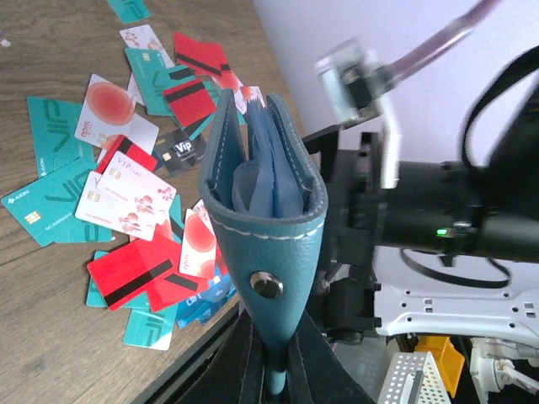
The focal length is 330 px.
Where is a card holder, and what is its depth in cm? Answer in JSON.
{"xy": [270, 244], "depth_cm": 5.8}
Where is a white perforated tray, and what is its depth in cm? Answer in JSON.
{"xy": [397, 390], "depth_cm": 67.2}
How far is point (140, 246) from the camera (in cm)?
36.9
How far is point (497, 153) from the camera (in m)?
0.16
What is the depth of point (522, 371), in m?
1.18
